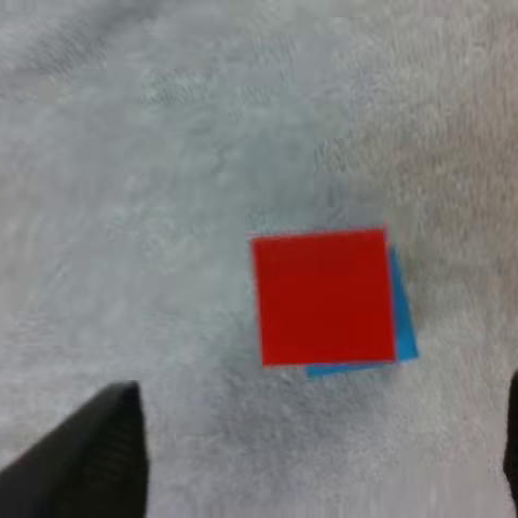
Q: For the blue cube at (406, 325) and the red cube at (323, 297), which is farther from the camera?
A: The blue cube.
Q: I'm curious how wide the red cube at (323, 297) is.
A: Approx. 3.7 centimetres.
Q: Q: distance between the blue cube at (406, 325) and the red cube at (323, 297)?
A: Approx. 5.2 centimetres.
